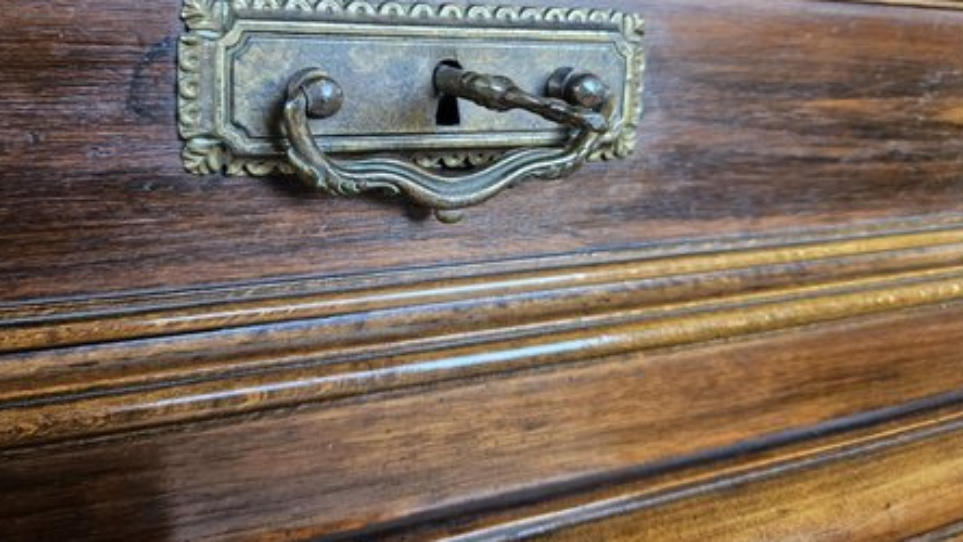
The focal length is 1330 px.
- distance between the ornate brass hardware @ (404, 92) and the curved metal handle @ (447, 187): 2.8 centimetres
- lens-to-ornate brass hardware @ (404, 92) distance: 33.8 centimetres
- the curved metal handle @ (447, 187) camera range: 32.9 centimetres
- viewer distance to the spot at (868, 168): 41.3 centimetres
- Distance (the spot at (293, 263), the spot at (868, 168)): 18.7 centimetres
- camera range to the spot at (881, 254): 41.8 centimetres
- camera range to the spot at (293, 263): 33.8 centimetres
